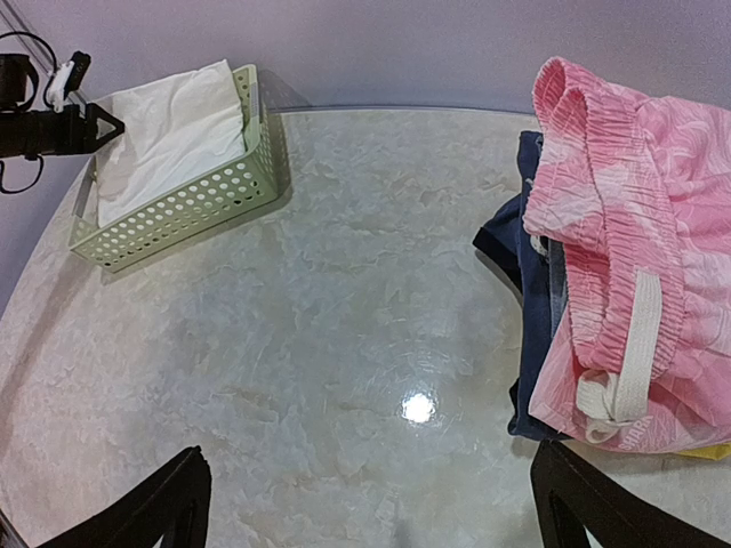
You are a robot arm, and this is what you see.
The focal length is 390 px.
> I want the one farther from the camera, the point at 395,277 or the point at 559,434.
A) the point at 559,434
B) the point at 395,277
B
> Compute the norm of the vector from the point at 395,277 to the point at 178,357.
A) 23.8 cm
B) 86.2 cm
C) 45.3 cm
A
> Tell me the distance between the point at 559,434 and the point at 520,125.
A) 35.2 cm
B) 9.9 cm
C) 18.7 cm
A
